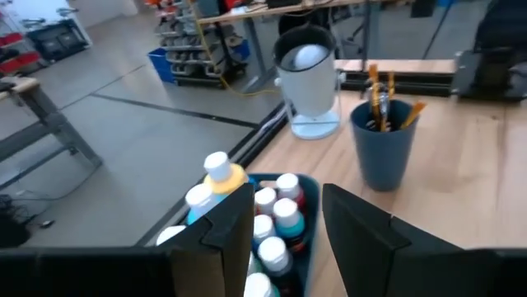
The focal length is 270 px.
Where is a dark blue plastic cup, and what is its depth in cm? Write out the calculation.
Location: (383, 147)
Endpoints: (356, 147), (411, 144)
Size in pixels = √((411 - 356)² + (147 - 144)²) = 55 px
True size ≈ 7.1 cm
Depth = focal length × true size / size in pixels = 270 × 7.1 / 55 = 34.9 cm
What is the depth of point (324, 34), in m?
0.46
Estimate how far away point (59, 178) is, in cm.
238.4
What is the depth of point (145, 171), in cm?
215.4
